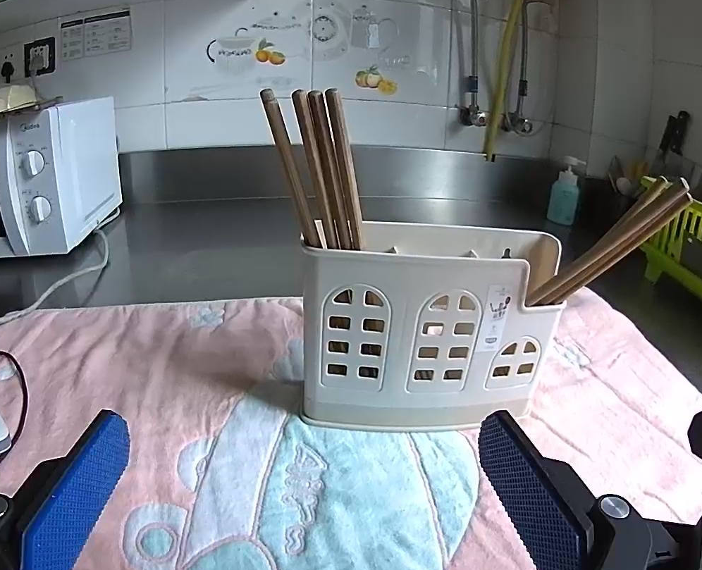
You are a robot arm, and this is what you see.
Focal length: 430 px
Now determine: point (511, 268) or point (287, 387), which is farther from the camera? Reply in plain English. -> Seen from the camera, of point (511, 268) and point (287, 387) the further one is point (287, 387).
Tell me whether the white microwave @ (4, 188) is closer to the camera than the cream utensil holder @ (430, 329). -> no
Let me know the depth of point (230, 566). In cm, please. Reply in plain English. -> The estimated depth of point (230, 566) from the camera is 20.4 centimeters.
